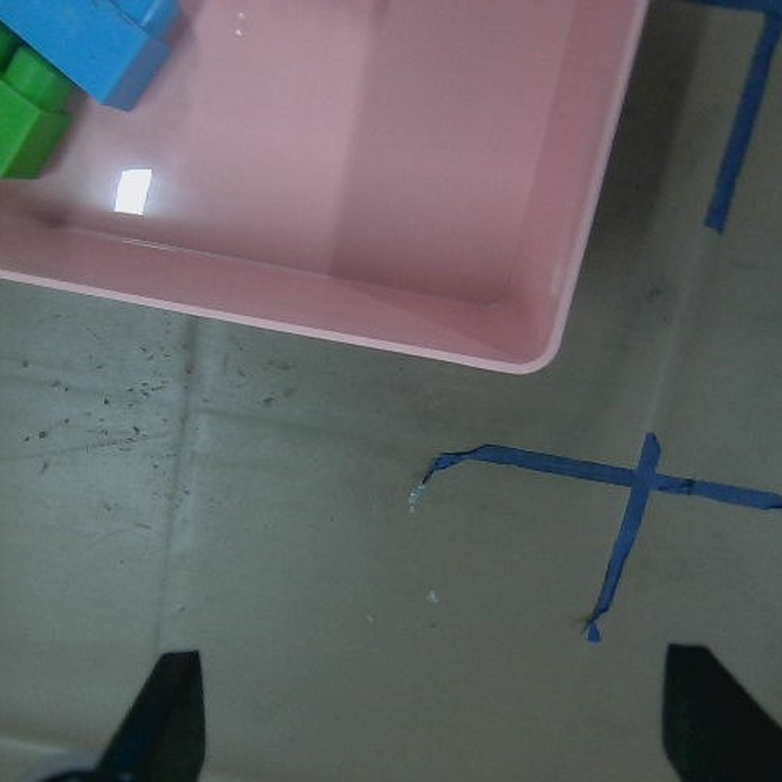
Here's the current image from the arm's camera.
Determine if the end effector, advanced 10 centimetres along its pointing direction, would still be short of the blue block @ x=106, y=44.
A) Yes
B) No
A)
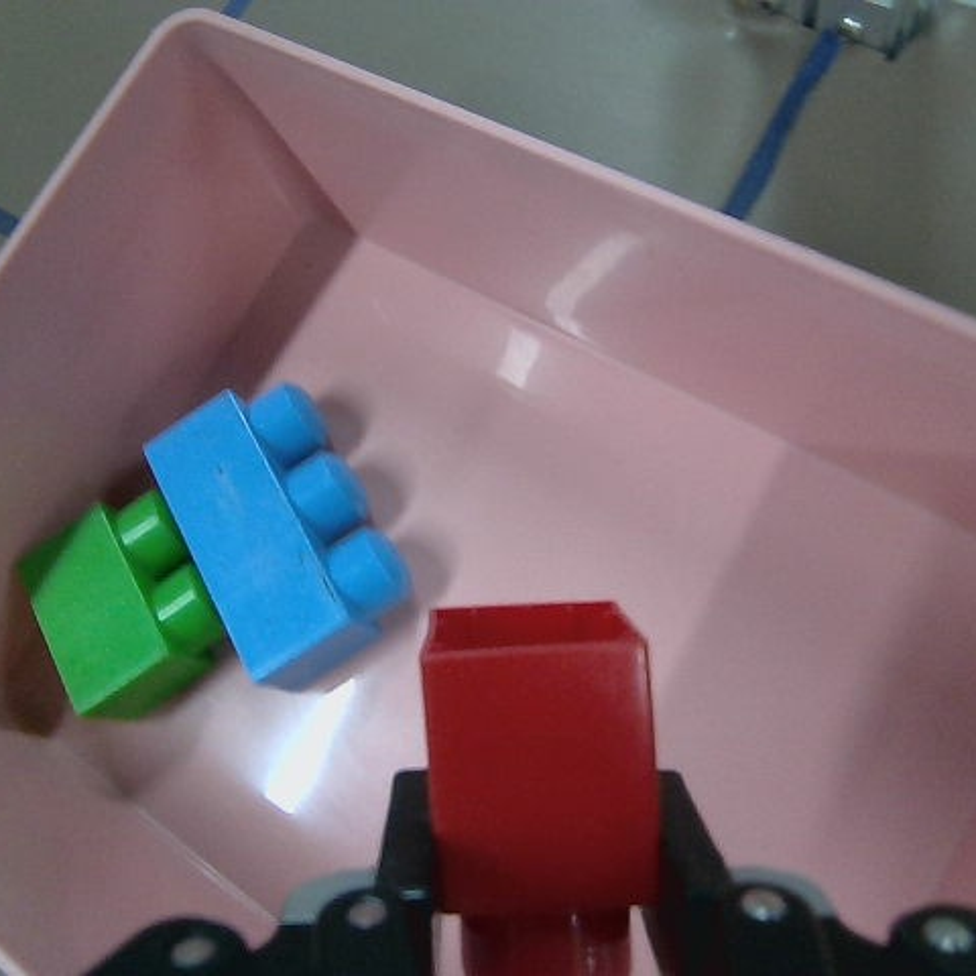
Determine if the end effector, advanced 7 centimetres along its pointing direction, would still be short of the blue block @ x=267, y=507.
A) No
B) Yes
B)
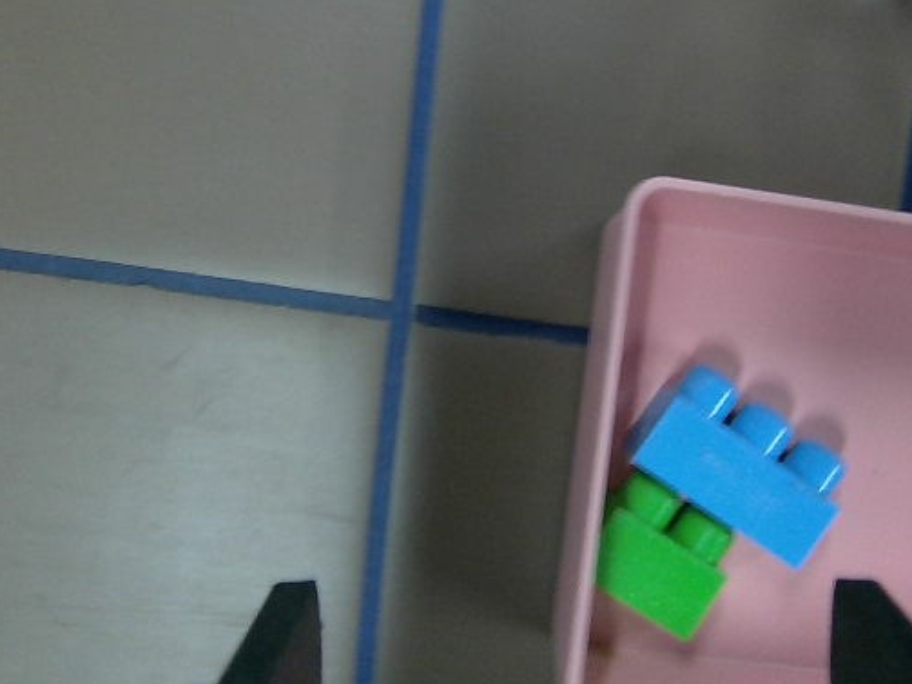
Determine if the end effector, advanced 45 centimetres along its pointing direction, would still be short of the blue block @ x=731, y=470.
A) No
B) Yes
A)
